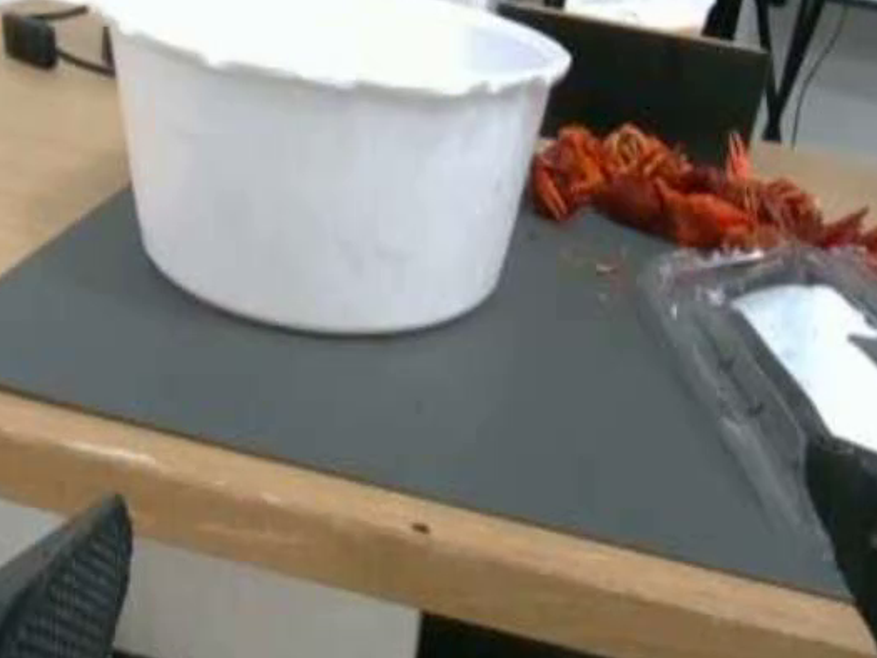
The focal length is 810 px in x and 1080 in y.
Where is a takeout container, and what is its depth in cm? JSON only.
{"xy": [331, 132], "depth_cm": 30.8}
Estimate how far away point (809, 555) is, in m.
0.28
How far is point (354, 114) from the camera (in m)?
0.31
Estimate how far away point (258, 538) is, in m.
0.27
